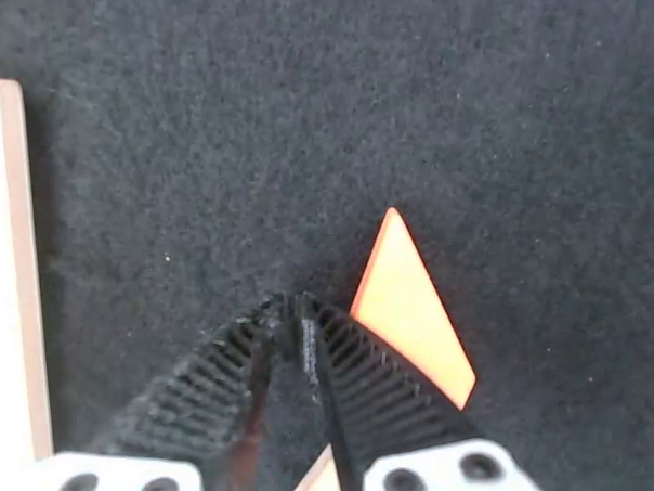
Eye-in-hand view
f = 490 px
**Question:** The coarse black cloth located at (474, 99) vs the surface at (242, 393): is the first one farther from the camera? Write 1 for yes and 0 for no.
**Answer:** 1

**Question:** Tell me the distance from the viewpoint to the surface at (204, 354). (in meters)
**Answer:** Looks like 0.10 m.

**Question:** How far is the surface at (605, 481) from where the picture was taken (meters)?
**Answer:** Around 0.14 m.

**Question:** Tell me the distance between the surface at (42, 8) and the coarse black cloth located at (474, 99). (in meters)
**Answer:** Somewhere around 0.10 m.

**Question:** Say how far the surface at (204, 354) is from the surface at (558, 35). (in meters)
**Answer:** Estimated: 0.10 m.

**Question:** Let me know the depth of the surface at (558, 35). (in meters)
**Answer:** I'd say 0.11 m.

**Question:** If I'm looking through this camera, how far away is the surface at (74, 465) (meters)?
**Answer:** Its depth is about 0.07 m.

